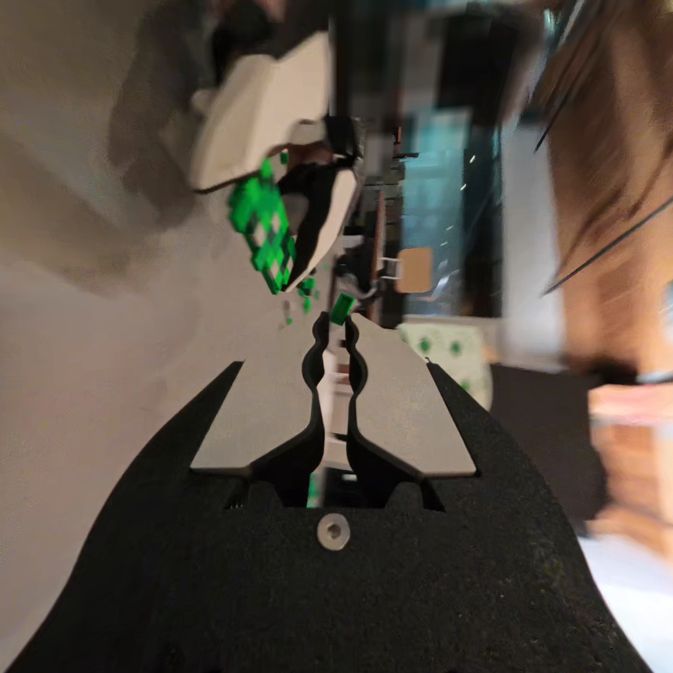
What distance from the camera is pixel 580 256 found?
381.7 centimetres

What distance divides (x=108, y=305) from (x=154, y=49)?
0.142 metres

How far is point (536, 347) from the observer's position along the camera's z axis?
12.236 ft

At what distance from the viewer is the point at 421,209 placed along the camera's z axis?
466.9cm

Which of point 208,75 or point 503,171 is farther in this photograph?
point 503,171

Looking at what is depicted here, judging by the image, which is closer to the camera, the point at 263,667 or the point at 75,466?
the point at 263,667

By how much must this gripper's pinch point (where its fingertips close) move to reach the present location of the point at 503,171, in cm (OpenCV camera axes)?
(261.3, -256.5, 427.4)

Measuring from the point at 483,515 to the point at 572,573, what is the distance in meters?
0.014

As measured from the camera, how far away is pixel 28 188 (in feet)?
0.343

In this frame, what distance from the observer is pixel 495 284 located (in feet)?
13.505

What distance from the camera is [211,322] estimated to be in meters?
0.215

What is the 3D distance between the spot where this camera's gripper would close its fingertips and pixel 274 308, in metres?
0.201

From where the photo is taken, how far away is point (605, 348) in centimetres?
338.3

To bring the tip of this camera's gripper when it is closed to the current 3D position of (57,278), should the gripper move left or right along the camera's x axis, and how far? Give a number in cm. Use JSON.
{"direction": "left", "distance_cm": 11.4}

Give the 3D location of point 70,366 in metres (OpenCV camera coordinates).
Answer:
(-0.115, 0.013, 0.122)

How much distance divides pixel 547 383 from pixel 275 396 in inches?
28.27

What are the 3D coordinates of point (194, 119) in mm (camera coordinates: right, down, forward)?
(-93, -142, 185)

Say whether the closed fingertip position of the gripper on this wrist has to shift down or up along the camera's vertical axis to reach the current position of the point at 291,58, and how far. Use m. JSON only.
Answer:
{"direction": "up", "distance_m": 0.102}

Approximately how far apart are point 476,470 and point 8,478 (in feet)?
0.523

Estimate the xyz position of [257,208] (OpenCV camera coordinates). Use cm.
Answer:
(-3.4, -5.5, 12.2)

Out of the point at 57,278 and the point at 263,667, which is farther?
the point at 57,278

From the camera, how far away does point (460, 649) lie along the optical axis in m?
0.038

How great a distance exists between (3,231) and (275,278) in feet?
0.327

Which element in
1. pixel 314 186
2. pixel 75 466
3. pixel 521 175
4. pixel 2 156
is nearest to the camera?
pixel 2 156

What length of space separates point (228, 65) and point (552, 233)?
5168mm

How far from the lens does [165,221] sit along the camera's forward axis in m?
0.167

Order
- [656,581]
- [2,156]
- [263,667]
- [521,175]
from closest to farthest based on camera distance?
[263,667], [2,156], [656,581], [521,175]
